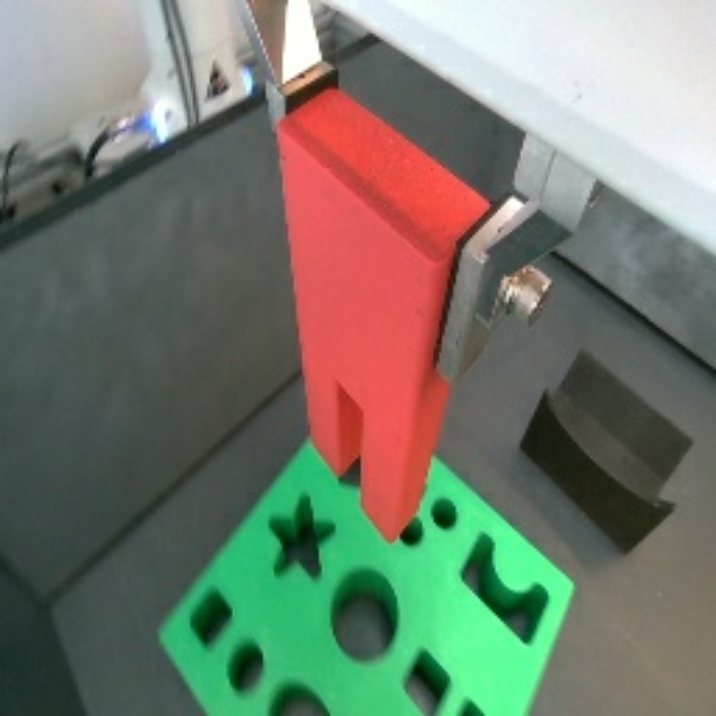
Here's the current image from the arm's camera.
Report the depth value at the spot at pixel (345, 309). Use cm. 15.4
Measure the straight-line distance from the spot at pixel (627, 74) to the spot at pixel (345, 309). Use cm. 10.3
Distance from the spot at pixel (185, 446) to the spot at pixel (96, 71) in cm? 63.3
If you stretched a string from the spot at pixel (118, 113) straight to the spot at pixel (367, 300), how long would it be in cm? 79.7
Which one's nearer, the spot at pixel (118, 113) or the spot at pixel (185, 446)? spot at pixel (185, 446)
Of the two, the spot at pixel (627, 74) and the spot at pixel (96, 71), which one is farther back? spot at pixel (96, 71)
Distance of the spot at pixel (367, 300) from camera < 6 centimetres? True or false? False.
So how far away from us is the spot at pixel (406, 34) in this picture in cm? 8.6
